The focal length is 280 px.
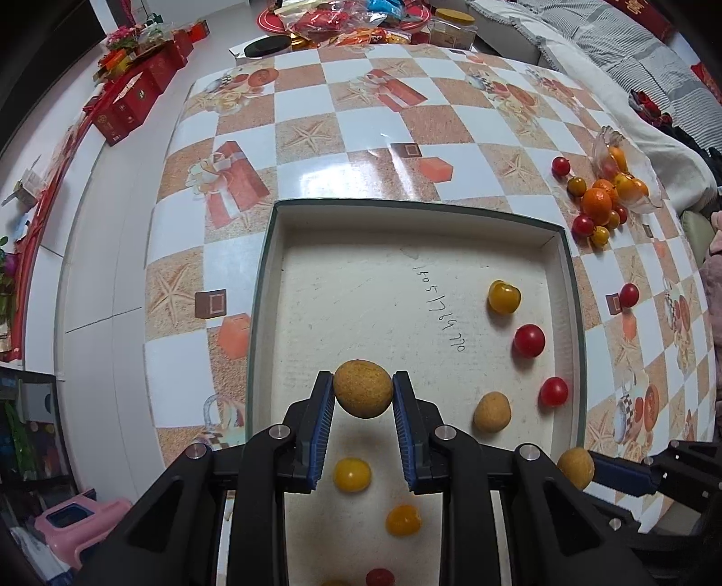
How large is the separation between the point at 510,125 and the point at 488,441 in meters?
0.321

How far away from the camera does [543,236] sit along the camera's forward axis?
0.179 m

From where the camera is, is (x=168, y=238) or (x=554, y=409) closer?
(x=554, y=409)

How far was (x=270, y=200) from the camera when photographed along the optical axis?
0.202 meters

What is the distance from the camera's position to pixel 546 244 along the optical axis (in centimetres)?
18.8

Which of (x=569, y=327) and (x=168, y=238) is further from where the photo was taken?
(x=168, y=238)

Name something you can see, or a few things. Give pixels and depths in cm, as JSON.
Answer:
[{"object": "worktop", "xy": [343, 148], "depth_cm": 21.8}, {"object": "tan fruit", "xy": [362, 395], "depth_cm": 10.6}, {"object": "tray", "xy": [266, 288], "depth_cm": 15.7}]

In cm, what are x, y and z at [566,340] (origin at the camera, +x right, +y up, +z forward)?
(14.7, -2.4, 16.3)

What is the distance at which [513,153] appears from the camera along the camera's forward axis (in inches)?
8.86

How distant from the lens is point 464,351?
173 millimetres

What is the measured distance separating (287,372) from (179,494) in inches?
4.65

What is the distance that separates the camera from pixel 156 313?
171 mm

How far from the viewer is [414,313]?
17.8 cm

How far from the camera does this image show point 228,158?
0.691 feet

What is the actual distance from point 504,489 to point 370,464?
0.109 metres

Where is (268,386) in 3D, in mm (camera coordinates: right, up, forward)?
(-59, -48, 160)

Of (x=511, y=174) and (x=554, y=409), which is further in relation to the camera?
(x=511, y=174)

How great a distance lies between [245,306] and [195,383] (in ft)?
0.217
